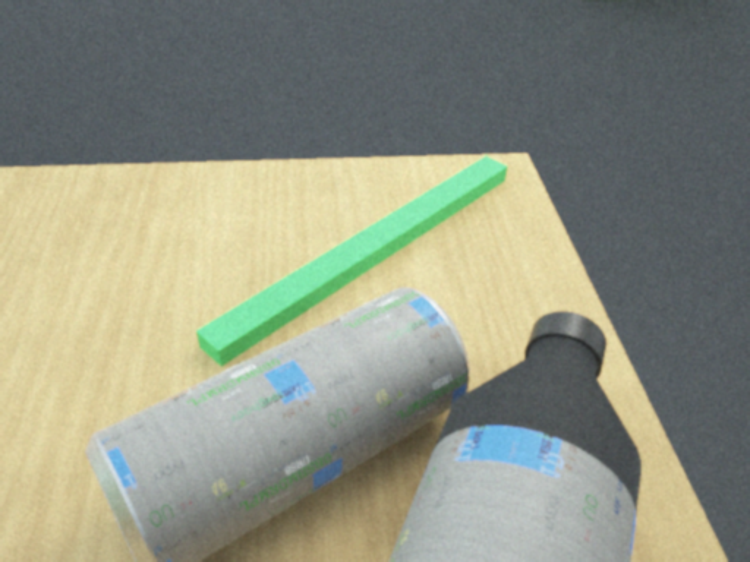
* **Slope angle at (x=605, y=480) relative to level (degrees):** 35
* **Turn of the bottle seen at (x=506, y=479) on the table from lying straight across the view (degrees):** 68
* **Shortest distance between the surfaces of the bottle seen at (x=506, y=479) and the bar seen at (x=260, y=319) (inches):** 4
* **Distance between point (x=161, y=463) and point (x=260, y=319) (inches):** 4
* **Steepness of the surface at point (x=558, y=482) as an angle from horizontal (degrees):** 12
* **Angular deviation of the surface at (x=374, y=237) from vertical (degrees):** 90
